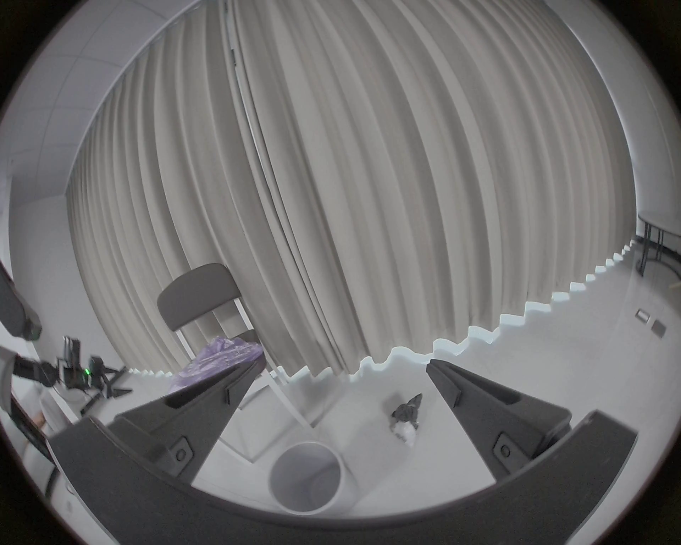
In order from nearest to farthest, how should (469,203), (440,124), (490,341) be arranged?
1. (440,124)
2. (469,203)
3. (490,341)

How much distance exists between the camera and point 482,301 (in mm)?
754

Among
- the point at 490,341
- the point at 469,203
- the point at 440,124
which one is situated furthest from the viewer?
the point at 490,341

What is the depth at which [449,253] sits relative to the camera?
0.644 meters

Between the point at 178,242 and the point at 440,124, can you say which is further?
the point at 178,242

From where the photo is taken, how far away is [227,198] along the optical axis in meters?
0.759

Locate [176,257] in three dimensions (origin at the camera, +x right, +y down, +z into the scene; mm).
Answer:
(-952, -91, 846)

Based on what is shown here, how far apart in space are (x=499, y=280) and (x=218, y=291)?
127.3cm

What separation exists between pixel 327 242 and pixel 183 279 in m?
0.687

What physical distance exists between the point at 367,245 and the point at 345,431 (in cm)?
79.7

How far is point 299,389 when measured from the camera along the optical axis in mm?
934

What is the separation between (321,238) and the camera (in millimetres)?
753

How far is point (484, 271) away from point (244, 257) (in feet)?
3.668

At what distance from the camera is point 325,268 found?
767mm

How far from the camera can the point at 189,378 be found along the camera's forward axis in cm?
46.6

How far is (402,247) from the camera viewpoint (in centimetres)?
67.3

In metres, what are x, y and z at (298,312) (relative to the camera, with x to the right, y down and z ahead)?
(-0.205, 0.197, 0.895)

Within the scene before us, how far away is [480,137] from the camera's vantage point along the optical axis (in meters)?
0.460

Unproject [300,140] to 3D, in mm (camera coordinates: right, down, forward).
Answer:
(-152, -518, 616)

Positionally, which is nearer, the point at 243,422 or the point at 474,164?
the point at 474,164

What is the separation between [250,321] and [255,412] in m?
0.542

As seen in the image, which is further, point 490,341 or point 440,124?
point 490,341

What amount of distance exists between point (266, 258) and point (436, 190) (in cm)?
73.1
